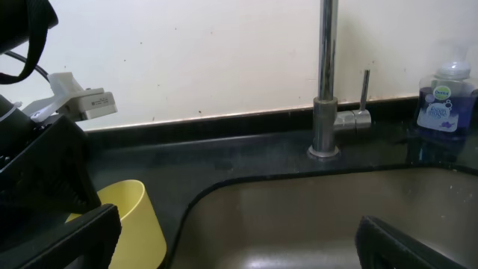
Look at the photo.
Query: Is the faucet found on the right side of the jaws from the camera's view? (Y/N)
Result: Y.
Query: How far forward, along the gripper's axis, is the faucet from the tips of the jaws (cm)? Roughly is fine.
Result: About 29 centimeters.
